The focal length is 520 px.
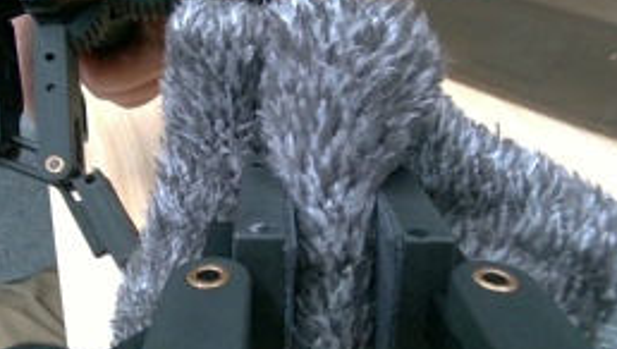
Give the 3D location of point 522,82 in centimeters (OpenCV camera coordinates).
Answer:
(13.5, -5.9, 33.7)

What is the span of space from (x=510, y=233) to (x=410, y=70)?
0.033m

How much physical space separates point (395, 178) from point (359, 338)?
0.027 m

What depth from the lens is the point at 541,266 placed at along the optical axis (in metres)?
0.091

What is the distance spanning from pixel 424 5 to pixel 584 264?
277 millimetres

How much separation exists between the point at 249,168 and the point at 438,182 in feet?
0.110

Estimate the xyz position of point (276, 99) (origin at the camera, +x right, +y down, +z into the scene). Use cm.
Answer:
(-0.5, -1.2, 8.3)

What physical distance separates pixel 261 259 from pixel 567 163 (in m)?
0.283

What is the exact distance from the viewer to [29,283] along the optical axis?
1.258 feet

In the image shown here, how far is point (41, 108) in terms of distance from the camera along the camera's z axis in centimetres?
14.8

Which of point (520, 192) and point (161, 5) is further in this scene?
point (161, 5)

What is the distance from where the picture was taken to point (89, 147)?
0.331 m

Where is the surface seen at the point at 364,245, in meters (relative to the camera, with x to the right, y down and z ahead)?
(0.009, 0.011, 0.084)

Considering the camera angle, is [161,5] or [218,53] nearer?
[218,53]

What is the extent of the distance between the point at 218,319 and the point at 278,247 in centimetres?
1.5

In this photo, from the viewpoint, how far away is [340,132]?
0.267 ft

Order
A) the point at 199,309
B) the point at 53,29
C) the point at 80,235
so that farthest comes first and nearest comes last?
1. the point at 80,235
2. the point at 53,29
3. the point at 199,309

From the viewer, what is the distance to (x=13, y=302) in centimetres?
36.3

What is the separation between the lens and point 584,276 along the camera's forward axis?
0.092m

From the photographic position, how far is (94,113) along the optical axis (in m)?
0.354

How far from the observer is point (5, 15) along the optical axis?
6.28 inches

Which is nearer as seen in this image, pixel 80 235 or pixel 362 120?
pixel 362 120

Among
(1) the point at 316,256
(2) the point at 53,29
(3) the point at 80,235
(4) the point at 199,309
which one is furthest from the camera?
(3) the point at 80,235
